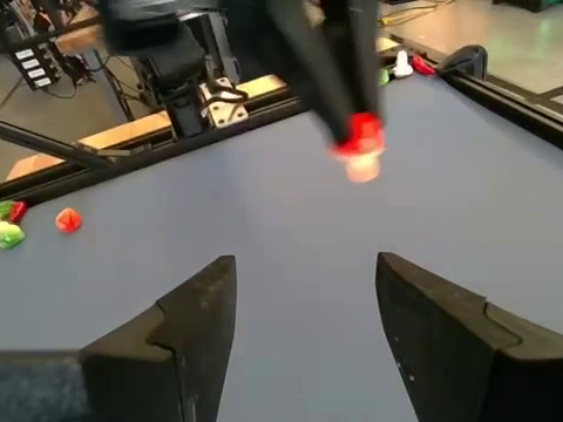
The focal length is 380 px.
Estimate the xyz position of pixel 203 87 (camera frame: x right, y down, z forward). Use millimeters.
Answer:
(-113, -178, 542)

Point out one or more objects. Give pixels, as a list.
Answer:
- whitish underside (361, 168)

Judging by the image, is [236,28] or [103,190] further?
[103,190]

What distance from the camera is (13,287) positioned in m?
0.41

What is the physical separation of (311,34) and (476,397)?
0.463 feet

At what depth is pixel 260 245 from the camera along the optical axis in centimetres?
38.5

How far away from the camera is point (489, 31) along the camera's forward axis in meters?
2.76

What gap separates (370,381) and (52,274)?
358 mm

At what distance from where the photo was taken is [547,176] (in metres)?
0.38

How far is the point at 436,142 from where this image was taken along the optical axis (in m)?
0.45

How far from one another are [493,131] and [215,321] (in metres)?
0.46

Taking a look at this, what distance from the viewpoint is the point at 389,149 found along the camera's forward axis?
0.46 meters

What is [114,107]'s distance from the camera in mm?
1795

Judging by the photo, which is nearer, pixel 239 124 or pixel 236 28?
pixel 236 28

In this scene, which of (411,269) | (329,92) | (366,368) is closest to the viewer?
(411,269)

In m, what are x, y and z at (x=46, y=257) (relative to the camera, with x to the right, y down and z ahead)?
(-0.284, 0.056, 0.444)

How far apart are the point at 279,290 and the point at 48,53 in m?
1.87

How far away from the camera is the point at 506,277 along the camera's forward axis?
1.000 ft
